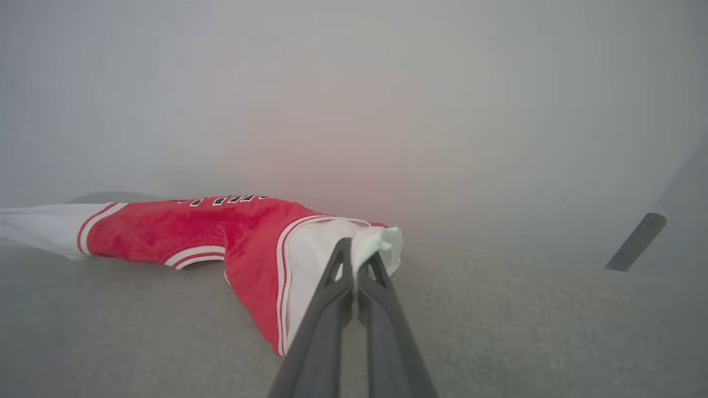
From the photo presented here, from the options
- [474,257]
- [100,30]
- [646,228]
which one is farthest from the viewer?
[100,30]

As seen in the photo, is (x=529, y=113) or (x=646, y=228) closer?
(x=529, y=113)

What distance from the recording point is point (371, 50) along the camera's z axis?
32.0 cm

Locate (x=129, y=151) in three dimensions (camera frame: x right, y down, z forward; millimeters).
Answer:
(-456, -137, 540)

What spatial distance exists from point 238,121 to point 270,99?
9.2 centimetres

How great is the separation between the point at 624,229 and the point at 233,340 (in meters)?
0.488

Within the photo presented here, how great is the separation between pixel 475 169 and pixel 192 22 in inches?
17.61

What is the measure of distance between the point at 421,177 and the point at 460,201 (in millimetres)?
72

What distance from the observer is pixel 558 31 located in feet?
0.819

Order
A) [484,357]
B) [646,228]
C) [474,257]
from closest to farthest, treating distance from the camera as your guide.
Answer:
[484,357] < [474,257] < [646,228]

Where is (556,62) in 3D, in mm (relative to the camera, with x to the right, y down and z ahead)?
(203, -158, 266)

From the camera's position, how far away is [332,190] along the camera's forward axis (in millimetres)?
500

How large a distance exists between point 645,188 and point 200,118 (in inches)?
26.47

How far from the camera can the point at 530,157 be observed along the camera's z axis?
33.9 cm

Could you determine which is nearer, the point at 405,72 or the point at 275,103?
the point at 405,72

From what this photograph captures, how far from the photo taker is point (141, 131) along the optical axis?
51.3 centimetres

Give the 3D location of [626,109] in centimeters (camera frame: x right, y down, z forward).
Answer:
(28.1, -11.4, 26.9)

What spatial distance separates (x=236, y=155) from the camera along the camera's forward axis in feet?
1.722

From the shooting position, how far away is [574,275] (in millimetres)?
222

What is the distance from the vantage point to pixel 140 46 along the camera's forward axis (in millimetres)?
429

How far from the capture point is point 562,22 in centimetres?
24.4

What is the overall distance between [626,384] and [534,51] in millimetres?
292

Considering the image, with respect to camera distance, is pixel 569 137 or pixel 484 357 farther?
pixel 569 137
